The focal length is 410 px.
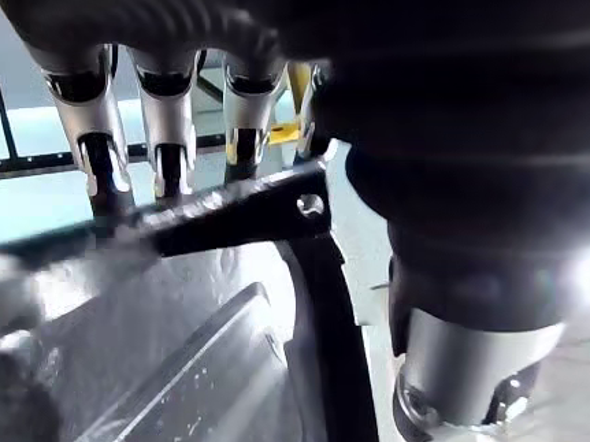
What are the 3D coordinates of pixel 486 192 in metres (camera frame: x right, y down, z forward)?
(0.027, -0.004, 0.062)

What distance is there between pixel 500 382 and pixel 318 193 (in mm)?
62

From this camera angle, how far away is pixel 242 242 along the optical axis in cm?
11.4

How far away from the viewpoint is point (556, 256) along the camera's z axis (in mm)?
64

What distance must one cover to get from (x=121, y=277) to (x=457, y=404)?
8.8 cm

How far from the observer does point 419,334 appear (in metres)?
0.091

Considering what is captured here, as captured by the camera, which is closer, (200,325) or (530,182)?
(530,182)

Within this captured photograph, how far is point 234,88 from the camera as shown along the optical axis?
10.1 cm

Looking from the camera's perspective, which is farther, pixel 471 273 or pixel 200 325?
pixel 200 325

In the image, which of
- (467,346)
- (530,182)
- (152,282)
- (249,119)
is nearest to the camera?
(530,182)

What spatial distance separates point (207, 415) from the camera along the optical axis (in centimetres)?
17.1

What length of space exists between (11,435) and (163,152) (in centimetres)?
9.2

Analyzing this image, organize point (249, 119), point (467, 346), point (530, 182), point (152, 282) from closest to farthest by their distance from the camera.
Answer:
1. point (530, 182)
2. point (467, 346)
3. point (249, 119)
4. point (152, 282)

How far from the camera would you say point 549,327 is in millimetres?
78

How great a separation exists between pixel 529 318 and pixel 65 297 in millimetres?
91

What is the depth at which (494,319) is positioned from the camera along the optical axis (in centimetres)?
7.6

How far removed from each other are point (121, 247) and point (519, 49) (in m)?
0.083

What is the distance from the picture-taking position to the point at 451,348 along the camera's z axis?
8.7cm

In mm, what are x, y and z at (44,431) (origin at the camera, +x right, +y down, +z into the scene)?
(-75, 63, 112)

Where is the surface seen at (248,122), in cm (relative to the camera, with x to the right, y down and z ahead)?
(-1.3, -2.6, 11.1)

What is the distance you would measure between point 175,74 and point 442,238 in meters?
0.069

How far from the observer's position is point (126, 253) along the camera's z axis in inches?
3.75

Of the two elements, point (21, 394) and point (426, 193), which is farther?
point (21, 394)
